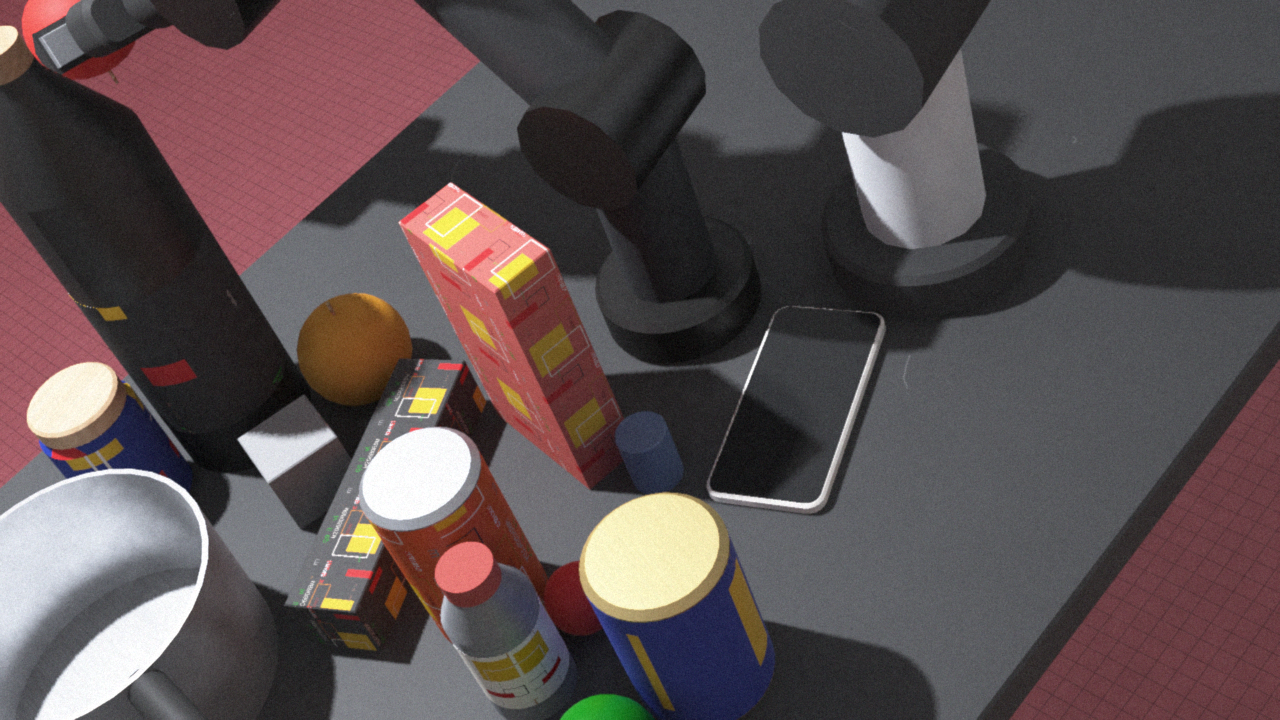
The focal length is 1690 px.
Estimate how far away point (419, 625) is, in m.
0.95
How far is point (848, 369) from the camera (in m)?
0.98
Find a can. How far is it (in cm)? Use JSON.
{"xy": [678, 608], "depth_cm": 77.9}
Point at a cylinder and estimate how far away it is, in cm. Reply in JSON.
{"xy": [649, 452], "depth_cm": 94.1}
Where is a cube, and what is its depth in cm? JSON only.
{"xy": [299, 459], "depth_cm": 99.7}
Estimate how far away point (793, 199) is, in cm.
110.1
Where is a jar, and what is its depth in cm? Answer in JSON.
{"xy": [101, 426], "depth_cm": 99.6}
